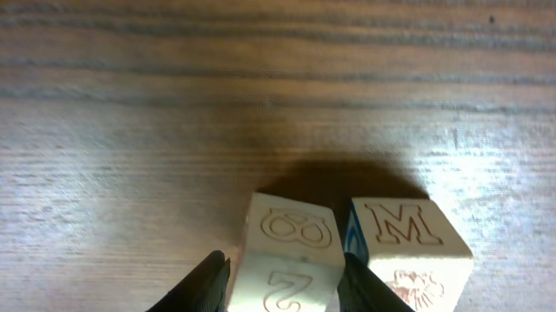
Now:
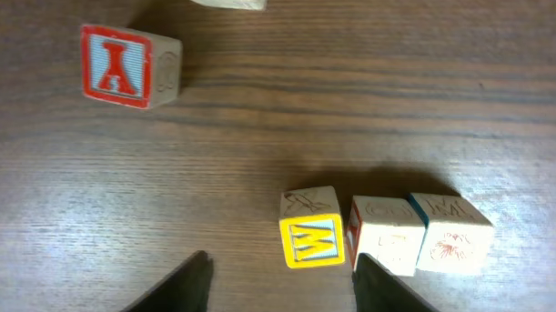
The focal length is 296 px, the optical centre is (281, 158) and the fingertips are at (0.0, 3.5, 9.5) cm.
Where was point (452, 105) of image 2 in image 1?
[441, 57]
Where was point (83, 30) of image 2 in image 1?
out of view
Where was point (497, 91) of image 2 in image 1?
[517, 31]
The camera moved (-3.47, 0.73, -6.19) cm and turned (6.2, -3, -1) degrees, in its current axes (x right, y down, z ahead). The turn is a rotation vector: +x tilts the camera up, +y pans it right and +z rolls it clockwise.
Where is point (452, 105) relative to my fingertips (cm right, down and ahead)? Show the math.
Same point in image 1: (441, 57)
Lens distortion: small
Without the rotation = (441, 57) rotated by (-6.2, 3, 1) degrees = (458, 92)
Disparity in y = 92 - 105 = -13 px
Pixels from centre = 92 - 158 = -66 px
Depth = (focal length × move down - pixels from centre × move ahead) / disparity = (296 × 0.73 - (-66) × (-6.19)) / (-13) = (216.08 - 408.54) / (-13) = -192.46 / (-13) = 14.8 cm
Right of the camera ≈ 8.7 cm
Down from the camera ≈ -2.7 cm
From the fingertips = (right, down, depth) - fingertips = (8.7, -2.7, 14.8) - (0.0, 3.5, 9.5) = (8.7, -6.2, 5.3) cm
Between the fingers? no
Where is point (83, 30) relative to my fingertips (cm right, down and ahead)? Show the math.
Same point in image 1: out of view, so can't triangulate
Depth by eye ≈ 12.0 cm
Right of the camera = (x - centre x) × depth / focal length = (83 - 281) × 12.0 / 296 = -8.0 cm
Down from the camera = (y - centre y) × depth / focal length = (30 - 158) × 12.0 / 296 = -5.2 cm
From the fingertips = (right, down, depth) - fingertips = (-8.0, -5.2, 12.0) - (0.0, 3.5, 9.5) = (-8.0, -8.7, 2.5) cm
Between the fingers? no
